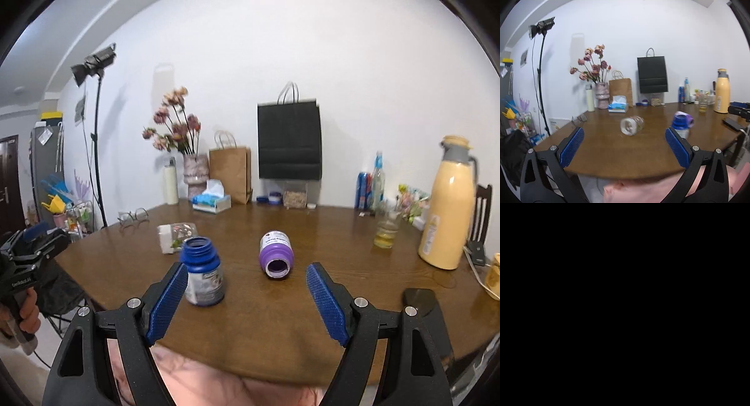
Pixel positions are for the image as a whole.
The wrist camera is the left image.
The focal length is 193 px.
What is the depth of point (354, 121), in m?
0.700
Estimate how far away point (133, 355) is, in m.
0.042
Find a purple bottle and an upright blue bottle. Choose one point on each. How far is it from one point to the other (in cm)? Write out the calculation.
Purple bottle: pixel (276, 254), depth ≈ 32.3 cm
Upright blue bottle: pixel (203, 272), depth ≈ 25.0 cm
Offset across the image ≈ 11.2 cm
Depth offset = 32.3 − 25.0 = 7.3 cm
Total distance = √(offset across the image² + depth offset²) = √(11.2² + 7.3²) = 13.4 cm
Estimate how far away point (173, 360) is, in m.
0.208
